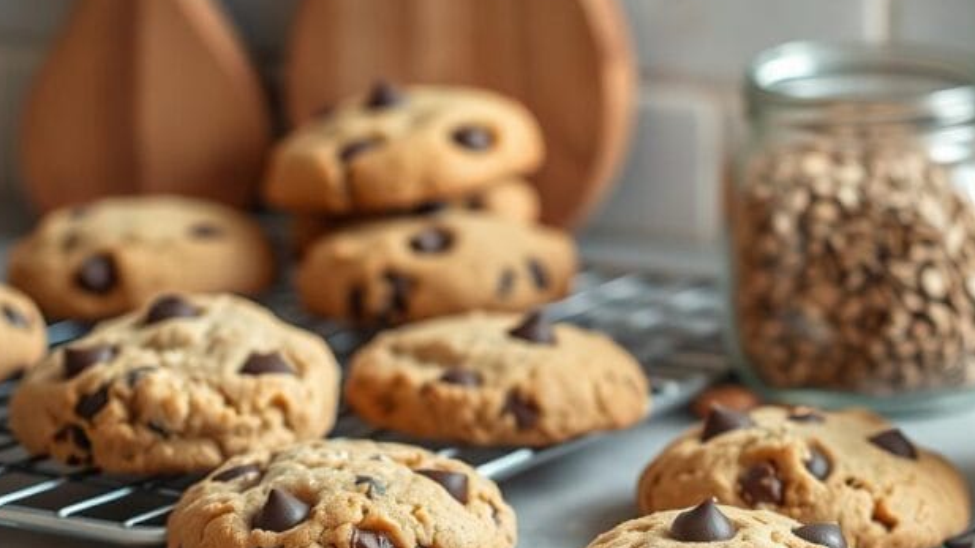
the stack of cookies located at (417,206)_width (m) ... 0.09
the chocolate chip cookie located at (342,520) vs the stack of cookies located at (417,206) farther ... stack of cookies
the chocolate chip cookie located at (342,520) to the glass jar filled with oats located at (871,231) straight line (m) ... 0.20
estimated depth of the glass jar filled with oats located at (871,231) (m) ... 0.84
